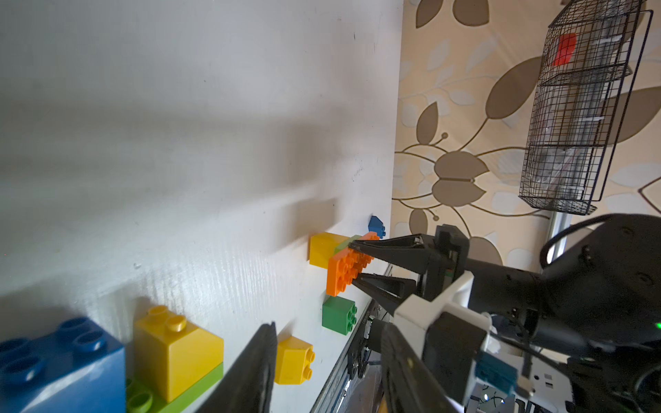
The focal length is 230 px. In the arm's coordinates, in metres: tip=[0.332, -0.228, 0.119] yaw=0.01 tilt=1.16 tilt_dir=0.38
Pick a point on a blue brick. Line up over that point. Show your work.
Blue brick: at (61, 364)
Spot straight below the gripper: (176, 286)
Error right in the image ≈ -0.054 m
Error up in the image ≈ 0.002 m
Image right, in the arm's axes = (cos(yaw), sin(yaw)) = (cos(0.01), sin(0.01)) = (1.000, 0.010)
Image up, in the arm's axes = (-sin(yaw), cos(yaw)) = (-0.010, 1.000)
Move = error right × image right + error up × image up = -0.054 × (1.000, 0.010) + 0.002 × (-0.010, 1.000) = (-0.054, 0.001) m
New position = tip + move = (0.332, -0.228) + (-0.054, 0.001) = (0.278, -0.227) m
Length of the move = √((-0.054)² + 0.001²) = 0.054 m
Lined up before the move (within 0.02 m)? 0.054 ≥ 0.02, so no
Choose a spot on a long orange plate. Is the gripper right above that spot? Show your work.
Long orange plate: at (343, 271)
Spot straight below the gripper: (176, 286)
Error right in the image ≈ 0.132 m
Error up in the image ≈ -0.031 m (measured parallel to the ground, though from here the point appears above the landing spot)
Image right, in the arm's axes = (cos(yaw), sin(yaw)) = (cos(0.01), sin(0.01)) = (1.000, 0.010)
Image up, in the arm's axes = (-sin(yaw), cos(yaw)) = (-0.010, 1.000)
Move = error right × image right + error up × image up = 0.132 × (1.000, 0.010) + (-0.031) × (-0.010, 1.000) = (0.132, -0.030) m
New position = tip + move = (0.332, -0.228) + (0.132, -0.030) = (0.464, -0.258) m
Length of the move = √(0.132² + (-0.030)²) = 0.135 m
Lined up (within 0.02 m)? 0.135 ≥ 0.02, so no
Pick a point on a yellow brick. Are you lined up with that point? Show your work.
Yellow brick: at (175, 353)
Spot straight below the gripper: (176, 286)
Error right in the image ≈ -0.021 m
Error up in the image ≈ -0.016 m
Image right, in the arm's axes = (cos(yaw), sin(yaw)) = (cos(0.01), sin(0.01)) = (1.000, 0.010)
Image up, in the arm's axes = (-sin(yaw), cos(yaw)) = (-0.010, 1.000)
Move = error right × image right + error up × image up = -0.021 × (1.000, 0.010) + (-0.016) × (-0.010, 1.000) = (-0.021, -0.016) m
New position = tip + move = (0.332, -0.228) + (-0.021, -0.016) = (0.311, -0.244) m
Length of the move = √((-0.021)² + (-0.016)²) = 0.026 m
Lined up (within 0.02 m)? 0.026 ≥ 0.02, so no
